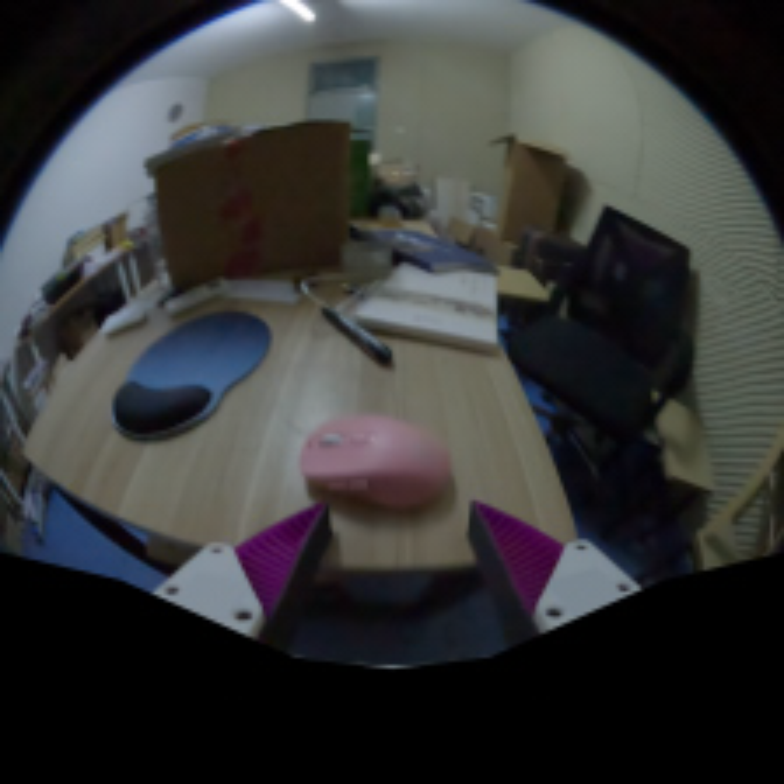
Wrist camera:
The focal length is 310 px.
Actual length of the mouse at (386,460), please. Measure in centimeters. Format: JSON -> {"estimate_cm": 10.5}
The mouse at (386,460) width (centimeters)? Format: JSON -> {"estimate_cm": 6.0}
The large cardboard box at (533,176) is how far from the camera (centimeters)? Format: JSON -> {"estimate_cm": 146.0}
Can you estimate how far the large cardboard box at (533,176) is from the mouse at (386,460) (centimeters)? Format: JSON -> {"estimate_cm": 213.3}
